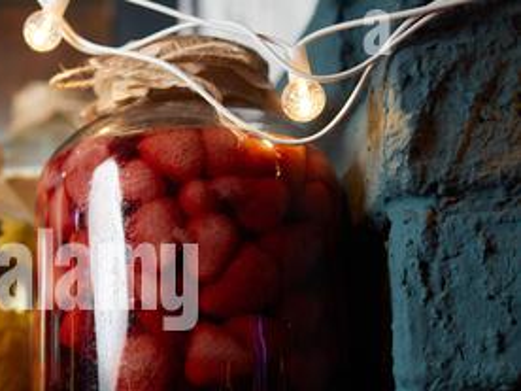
<question>Give me the range from the camera to the large glass jar with red berry at x=189, y=320.
[a] 29.1in [b] 13.5in [c] 62.4in</question>
<answer>a</answer>
<question>Give me the range from the camera to the string light at x=302, y=91.
[a] 13.3in [b] 28.8in</question>
<answer>b</answer>
<question>Give me the range from the camera to the red preserved berry at x=140, y=378.
[a] 127.1in [b] 29.1in [c] 265.6in [d] 60.8in</question>
<answer>b</answer>
<question>Give me the range from the camera to the point at x=231, y=72.
[a] 67.6in [b] 32.1in</question>
<answer>b</answer>
<question>Give me the range from the camera to the point at x=244, y=186.
[a] 108.4in [b] 207.1in [c] 29.7in [d] 56.8in</question>
<answer>c</answer>
<question>Give me the range from the camera to the point at x=219, y=204.
[a] 51.6in [b] 90.3in [c] 29.5in [d] 16.8in</question>
<answer>c</answer>
